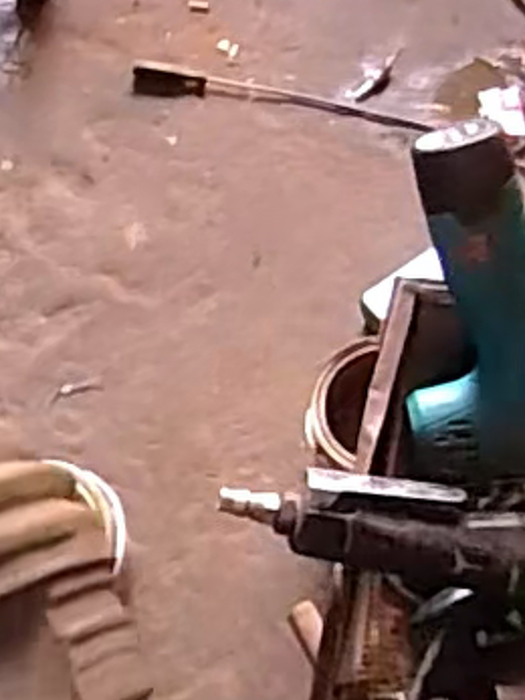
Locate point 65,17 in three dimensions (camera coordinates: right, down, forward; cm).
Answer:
(-28.5, -48.2, 160.4)

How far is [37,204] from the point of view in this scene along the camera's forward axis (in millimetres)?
1504

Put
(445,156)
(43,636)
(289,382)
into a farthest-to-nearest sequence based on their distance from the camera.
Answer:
(289,382) → (445,156) → (43,636)

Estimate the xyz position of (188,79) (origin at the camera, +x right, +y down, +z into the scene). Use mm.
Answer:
(-104, -379, 1553)

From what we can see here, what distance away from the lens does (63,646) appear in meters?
0.374

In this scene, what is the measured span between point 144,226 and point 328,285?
0.838 feet

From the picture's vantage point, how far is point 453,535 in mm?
540

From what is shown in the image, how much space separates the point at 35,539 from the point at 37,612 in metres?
0.023

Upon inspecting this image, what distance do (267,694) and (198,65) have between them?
829 mm

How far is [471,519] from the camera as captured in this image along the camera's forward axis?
1.783 ft

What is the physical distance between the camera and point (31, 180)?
59.61 inches

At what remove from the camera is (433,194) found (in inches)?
21.39

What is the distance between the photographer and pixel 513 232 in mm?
543

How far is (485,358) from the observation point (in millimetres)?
581

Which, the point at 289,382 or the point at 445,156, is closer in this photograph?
the point at 445,156

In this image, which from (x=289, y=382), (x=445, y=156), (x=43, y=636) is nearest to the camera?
(x=43, y=636)

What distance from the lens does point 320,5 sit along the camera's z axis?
1.594 meters

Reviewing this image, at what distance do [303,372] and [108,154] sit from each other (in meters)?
0.403

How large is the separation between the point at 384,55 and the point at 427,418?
1.064 metres

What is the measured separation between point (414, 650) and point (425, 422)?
0.116 metres

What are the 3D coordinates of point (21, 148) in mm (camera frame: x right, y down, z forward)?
(-331, -278, 1549)

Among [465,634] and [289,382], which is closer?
[465,634]

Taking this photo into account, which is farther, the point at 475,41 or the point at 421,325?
the point at 475,41
